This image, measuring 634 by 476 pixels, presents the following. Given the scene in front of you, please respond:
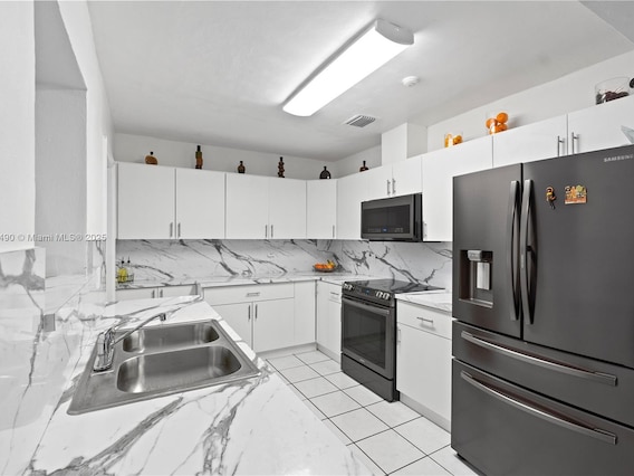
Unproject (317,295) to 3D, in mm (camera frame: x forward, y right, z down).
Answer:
(4176, 9, 694)

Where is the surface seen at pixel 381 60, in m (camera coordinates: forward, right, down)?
(2.03, 0.38, -1.04)

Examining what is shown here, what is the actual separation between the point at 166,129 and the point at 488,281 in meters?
3.34

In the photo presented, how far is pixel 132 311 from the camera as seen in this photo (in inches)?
86.6

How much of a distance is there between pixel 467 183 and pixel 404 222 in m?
1.07

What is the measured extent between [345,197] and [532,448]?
301 cm

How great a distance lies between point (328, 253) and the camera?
16.5ft

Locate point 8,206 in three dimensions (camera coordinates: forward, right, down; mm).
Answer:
(522, -461, -47)

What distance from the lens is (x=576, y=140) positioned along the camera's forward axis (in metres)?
1.97

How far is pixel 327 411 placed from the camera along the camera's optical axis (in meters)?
2.73

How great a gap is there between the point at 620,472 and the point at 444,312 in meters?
1.16

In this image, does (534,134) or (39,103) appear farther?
(534,134)

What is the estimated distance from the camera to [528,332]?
1702 millimetres

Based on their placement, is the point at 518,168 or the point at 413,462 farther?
the point at 413,462

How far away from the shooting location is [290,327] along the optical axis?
4038 mm

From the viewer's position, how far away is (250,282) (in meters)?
3.88

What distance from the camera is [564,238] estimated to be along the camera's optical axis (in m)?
1.58

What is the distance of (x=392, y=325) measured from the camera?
9.44ft

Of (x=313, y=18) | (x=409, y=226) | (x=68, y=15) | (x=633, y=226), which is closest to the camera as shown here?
(x=68, y=15)

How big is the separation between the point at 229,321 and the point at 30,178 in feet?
10.7

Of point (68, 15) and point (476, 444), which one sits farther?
point (476, 444)

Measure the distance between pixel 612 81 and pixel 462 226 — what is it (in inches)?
43.8

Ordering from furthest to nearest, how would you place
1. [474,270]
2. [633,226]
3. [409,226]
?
[409,226], [474,270], [633,226]
